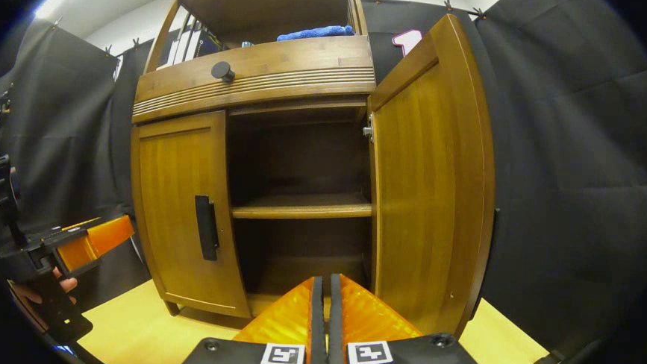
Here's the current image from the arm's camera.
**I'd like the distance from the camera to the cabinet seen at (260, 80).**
42.9 cm.

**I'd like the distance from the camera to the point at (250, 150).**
84.3 cm.

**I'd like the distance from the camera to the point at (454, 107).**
15.1 cm.

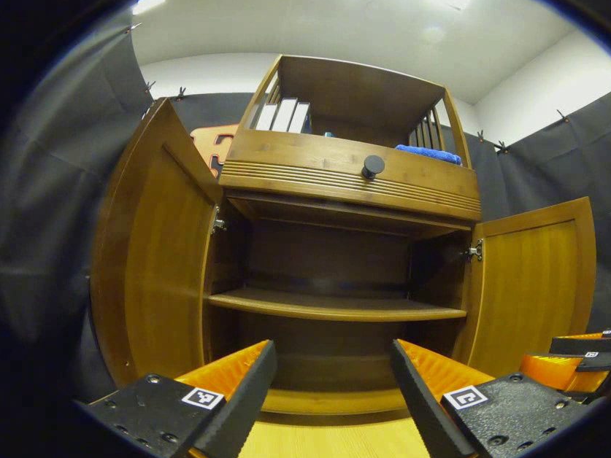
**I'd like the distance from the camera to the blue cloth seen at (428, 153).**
47.7 cm.

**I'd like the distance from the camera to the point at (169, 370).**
19.7 cm.

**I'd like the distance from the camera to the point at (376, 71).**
59.2 cm.

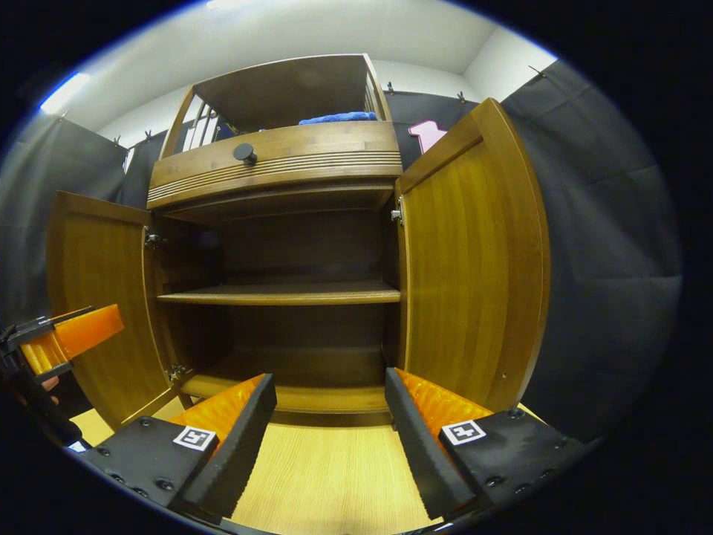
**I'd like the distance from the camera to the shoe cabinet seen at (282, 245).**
81.9 cm.

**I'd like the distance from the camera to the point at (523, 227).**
13.2 cm.

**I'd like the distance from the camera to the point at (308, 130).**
41.7 cm.

